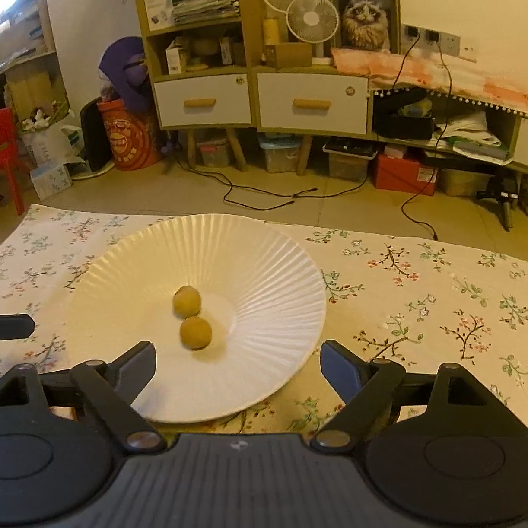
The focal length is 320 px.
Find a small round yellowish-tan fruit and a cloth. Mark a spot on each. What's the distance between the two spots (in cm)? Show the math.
Small round yellowish-tan fruit: at (195, 331), depth ≈ 24.4 cm
Cloth: at (421, 303), depth ≈ 25.8 cm
Gap in the image plane ≈ 20.0 cm
Depth gap = 25.8 − 24.4 = 1.4 cm
Distance = √(gap in the image plane² + depth gap²) = √(20.0² + 1.4²) = 20.0 cm
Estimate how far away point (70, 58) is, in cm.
128.1
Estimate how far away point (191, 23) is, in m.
0.832
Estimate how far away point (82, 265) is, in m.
0.351
